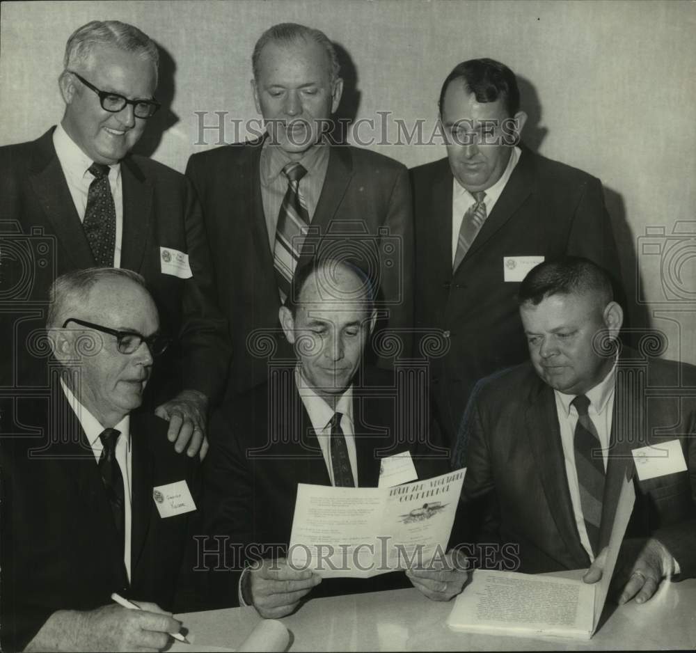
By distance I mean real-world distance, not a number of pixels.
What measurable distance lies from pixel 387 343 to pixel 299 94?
935 millimetres

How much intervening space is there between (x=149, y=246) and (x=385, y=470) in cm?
114

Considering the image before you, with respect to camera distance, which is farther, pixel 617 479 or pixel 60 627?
pixel 617 479

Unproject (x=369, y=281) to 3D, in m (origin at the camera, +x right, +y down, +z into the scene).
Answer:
(0.08, -0.16, 3.07)

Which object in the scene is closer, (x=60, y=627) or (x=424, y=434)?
(x=60, y=627)

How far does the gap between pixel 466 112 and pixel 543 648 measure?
71.5 inches

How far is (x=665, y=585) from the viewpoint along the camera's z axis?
9.53 feet

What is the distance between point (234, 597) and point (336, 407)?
764 millimetres

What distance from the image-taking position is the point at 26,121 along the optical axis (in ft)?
9.81

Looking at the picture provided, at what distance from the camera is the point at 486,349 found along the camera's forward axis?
315cm

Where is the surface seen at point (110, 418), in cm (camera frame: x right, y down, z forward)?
(-78, 30, 283)

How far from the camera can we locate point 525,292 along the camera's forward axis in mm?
3102

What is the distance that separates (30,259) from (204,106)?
0.81 m

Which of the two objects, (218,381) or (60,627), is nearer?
(60,627)

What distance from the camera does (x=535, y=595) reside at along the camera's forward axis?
2.72 metres

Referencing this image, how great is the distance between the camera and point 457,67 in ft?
10.2

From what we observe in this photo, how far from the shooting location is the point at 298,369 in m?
3.02

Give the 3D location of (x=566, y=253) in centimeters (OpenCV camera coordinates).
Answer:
(80, -27, 315)

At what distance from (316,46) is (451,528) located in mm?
1709

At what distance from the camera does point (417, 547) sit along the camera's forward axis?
8.60 ft

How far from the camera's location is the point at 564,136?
10.5 ft
